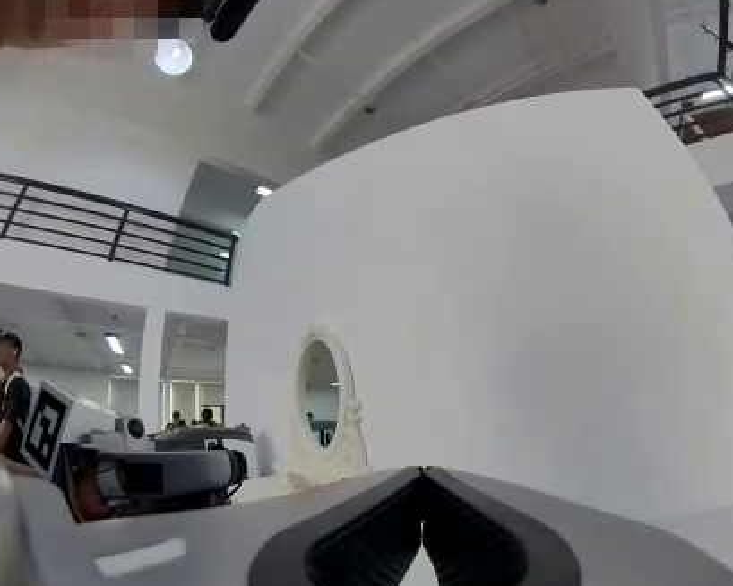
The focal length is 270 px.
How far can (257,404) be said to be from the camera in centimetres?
208.3

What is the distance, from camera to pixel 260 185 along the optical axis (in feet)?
17.174

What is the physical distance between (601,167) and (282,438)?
2117 mm

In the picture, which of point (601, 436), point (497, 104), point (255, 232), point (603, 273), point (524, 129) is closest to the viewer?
point (601, 436)

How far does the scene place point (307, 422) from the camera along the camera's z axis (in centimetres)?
145.2

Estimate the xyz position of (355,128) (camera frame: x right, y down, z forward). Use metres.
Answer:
(-0.314, -3.273, 5.229)

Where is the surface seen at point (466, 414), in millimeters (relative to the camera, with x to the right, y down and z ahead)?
(304, 377, 742)

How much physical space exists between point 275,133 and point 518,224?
18.853 ft

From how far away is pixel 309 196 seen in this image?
7.074ft

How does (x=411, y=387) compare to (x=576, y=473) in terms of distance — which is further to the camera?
(x=411, y=387)

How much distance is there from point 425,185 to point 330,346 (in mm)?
869

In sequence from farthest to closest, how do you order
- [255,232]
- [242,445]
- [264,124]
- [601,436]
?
[264,124] > [255,232] > [242,445] > [601,436]

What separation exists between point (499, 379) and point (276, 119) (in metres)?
6.105

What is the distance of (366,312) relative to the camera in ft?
4.093

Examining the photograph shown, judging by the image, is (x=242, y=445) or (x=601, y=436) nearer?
(x=601, y=436)

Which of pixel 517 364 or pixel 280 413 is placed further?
pixel 280 413

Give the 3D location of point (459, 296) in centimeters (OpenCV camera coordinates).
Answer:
(31.3, 0.6, 88.6)

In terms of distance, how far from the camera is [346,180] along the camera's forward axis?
175.0 centimetres

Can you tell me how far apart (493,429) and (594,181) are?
81.2cm

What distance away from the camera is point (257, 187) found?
210.22 inches

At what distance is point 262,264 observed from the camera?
8.690ft

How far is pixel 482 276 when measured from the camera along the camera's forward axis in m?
0.836

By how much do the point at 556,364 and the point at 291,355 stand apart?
1537mm
